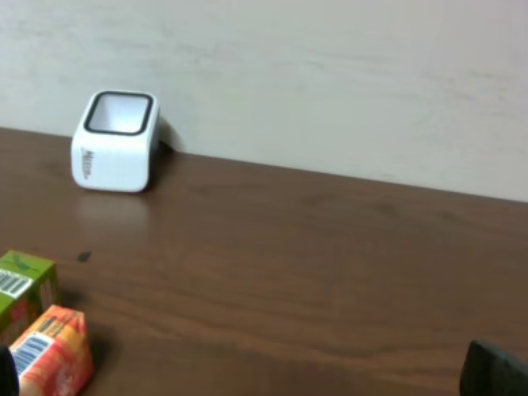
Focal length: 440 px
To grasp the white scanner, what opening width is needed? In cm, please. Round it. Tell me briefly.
Somewhere near 9 cm.

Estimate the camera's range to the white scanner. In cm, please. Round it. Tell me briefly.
49 cm, roughly.

